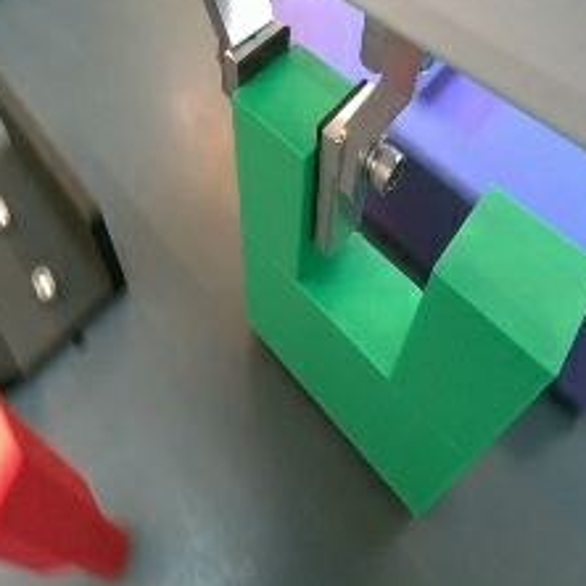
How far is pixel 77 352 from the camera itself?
0.199 m

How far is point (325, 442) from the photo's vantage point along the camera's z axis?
189mm

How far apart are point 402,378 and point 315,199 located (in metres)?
0.051

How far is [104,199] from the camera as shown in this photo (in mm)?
240

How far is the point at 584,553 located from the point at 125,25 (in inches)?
14.69

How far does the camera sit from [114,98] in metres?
0.276

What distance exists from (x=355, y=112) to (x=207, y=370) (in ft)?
0.410

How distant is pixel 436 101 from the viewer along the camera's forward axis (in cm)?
24.0

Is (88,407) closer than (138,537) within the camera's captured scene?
No

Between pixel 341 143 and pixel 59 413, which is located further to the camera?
pixel 59 413

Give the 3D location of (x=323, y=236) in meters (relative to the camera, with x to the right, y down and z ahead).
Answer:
(0.010, -0.014, 0.137)

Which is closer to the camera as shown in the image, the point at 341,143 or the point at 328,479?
the point at 341,143

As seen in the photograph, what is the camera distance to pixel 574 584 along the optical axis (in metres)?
0.173

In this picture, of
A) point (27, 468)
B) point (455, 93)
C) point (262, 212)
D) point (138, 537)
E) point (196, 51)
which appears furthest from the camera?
point (196, 51)

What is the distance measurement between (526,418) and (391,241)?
94 millimetres

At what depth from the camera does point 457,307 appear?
10.0cm

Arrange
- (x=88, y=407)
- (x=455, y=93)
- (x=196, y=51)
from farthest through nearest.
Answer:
(x=196, y=51) → (x=455, y=93) → (x=88, y=407)

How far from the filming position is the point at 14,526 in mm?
89

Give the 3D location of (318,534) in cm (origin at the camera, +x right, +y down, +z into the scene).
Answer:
(1.0, 7.5, 17.3)

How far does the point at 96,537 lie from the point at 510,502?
0.548 ft

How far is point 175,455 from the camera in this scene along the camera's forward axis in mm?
182

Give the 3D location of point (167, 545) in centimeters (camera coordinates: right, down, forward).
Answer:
(-5.1, 7.7, 16.8)

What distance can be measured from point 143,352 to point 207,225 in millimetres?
66
